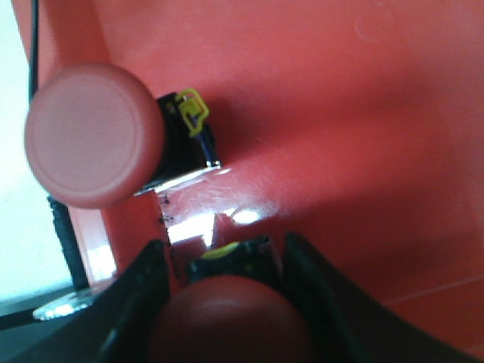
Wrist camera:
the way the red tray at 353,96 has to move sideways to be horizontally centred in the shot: left.
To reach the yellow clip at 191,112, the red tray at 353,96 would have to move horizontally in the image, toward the left.
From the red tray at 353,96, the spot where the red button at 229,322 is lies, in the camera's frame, 0.05 m left, 0.06 m down and 0.08 m back.
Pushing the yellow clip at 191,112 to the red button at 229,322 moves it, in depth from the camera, closer
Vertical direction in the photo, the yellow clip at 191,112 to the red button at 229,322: down.
